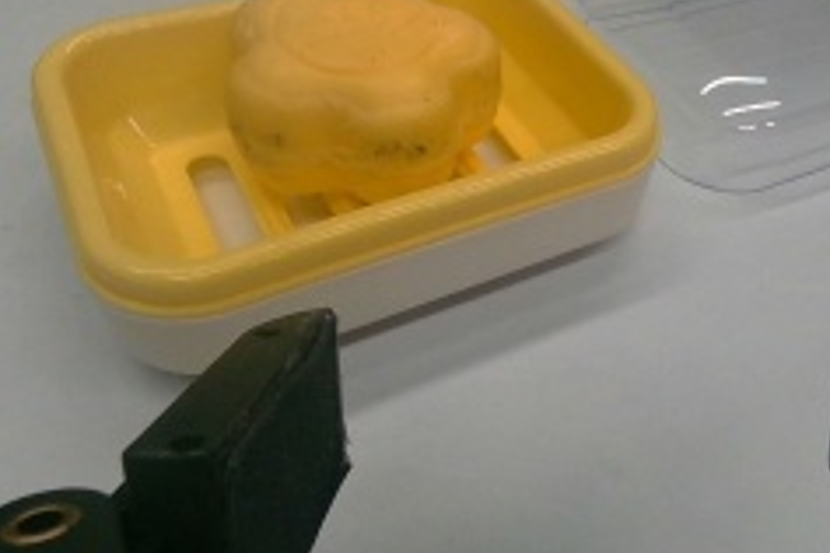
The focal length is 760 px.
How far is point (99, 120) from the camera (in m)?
0.180
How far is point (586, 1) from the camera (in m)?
0.273
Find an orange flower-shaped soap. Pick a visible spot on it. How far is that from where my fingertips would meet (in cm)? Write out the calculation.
Where the fingertips would meet: at (587, 362), depth ≈ 11.2 cm
Orange flower-shaped soap: at (362, 85), depth ≈ 15.8 cm
Ahead = object depth − fingertip depth = 15.8 − 11.2 = 4.6 cm
Right of the fingertips ≈ -4.2 cm
Down from the fingertips ≈ -5.5 cm
Distance = √(ahead² + right² + down²) = √(4.6² + (-4.2)² + (-5.5)²) = 8.3 cm
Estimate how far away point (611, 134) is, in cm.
18.6
